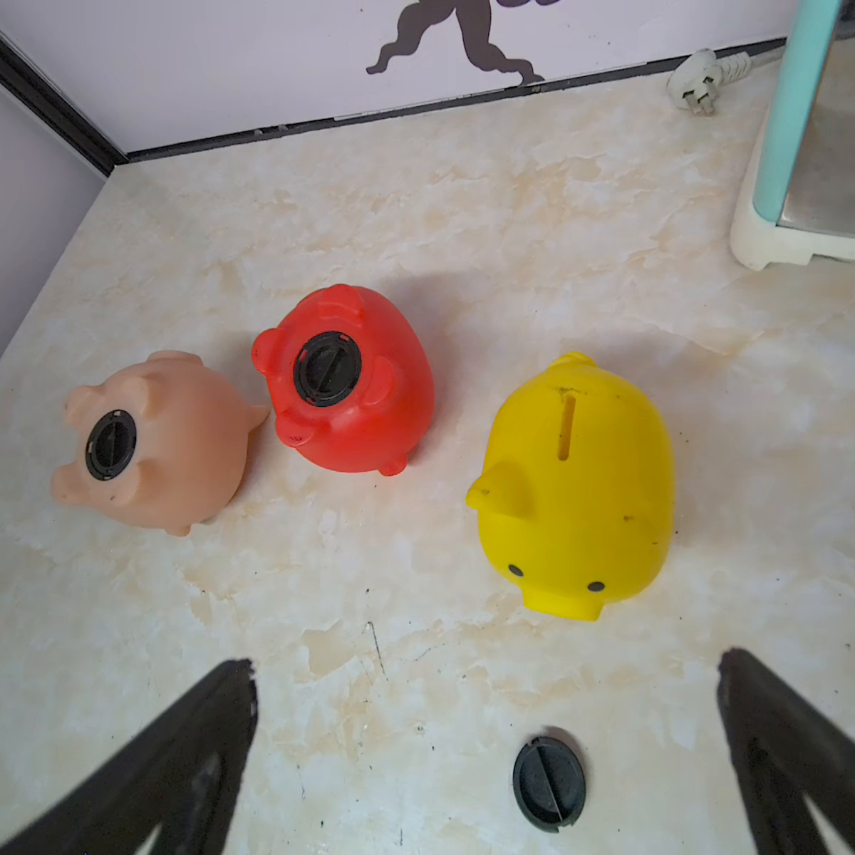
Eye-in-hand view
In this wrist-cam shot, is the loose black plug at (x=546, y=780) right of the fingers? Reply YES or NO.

YES

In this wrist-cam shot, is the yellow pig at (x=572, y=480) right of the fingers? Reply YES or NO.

YES

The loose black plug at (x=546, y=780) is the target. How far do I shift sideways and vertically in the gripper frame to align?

3.1 cm right / 18.4 cm down

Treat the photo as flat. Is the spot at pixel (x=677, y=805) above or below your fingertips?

below

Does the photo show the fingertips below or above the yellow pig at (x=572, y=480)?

below

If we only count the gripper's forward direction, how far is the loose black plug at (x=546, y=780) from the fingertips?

8.1 cm

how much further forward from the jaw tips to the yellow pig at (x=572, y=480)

11.0 cm

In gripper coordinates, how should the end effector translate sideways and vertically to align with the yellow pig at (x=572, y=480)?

3.6 cm right / 2.9 cm down

